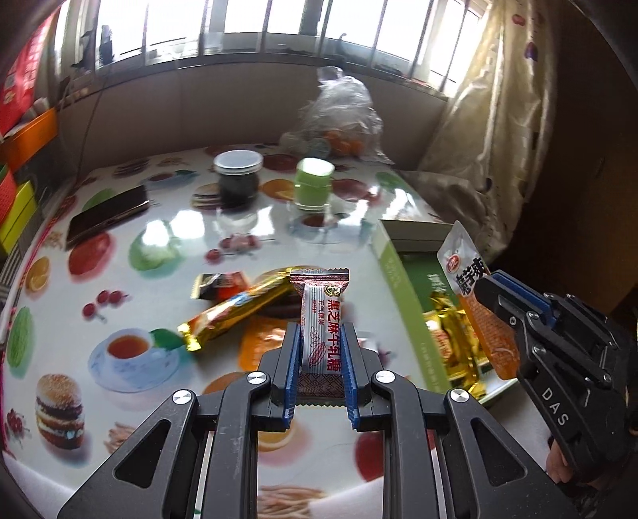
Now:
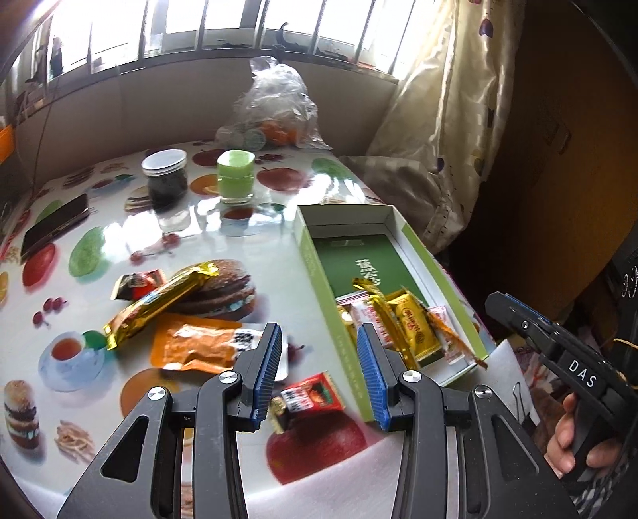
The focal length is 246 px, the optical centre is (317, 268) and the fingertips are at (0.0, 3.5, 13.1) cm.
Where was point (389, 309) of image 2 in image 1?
[461, 320]
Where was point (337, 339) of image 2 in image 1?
[419, 346]
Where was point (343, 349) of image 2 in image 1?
[426, 355]
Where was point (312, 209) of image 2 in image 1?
[393, 224]
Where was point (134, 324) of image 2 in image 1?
[220, 326]
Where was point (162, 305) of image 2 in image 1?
[252, 307]
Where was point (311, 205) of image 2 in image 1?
[392, 220]
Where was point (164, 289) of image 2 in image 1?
[256, 291]
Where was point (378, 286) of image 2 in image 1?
[451, 300]
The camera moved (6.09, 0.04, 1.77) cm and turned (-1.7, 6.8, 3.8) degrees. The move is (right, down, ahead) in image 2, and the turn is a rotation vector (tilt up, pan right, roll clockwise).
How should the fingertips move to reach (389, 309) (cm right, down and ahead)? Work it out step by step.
Match in image 1: (461, 320)
Lens distortion: too large to triangulate
Depth ≈ 23.4 cm
Right of the camera ≈ 7.2 cm
Down from the camera ≈ 4.1 cm
Offset = (right, down, depth) - fingertips = (7.2, 4.1, 23.4) - (0.0, 3.5, 13.1) = (7.2, 0.6, 10.3) cm
Would the fingertips close on that exact spot? no
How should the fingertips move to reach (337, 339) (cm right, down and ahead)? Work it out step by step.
Match in image 1: (419, 346)
Lens distortion: too large to triangulate
Depth ≈ 21.5 cm
Right of the camera ≈ 1.8 cm
Down from the camera ≈ 6.4 cm
Offset = (right, down, depth) - fingertips = (1.8, 6.4, 21.5) - (0.0, 3.5, 13.1) = (1.8, 2.9, 8.4) cm
Would the fingertips close on that exact spot? no
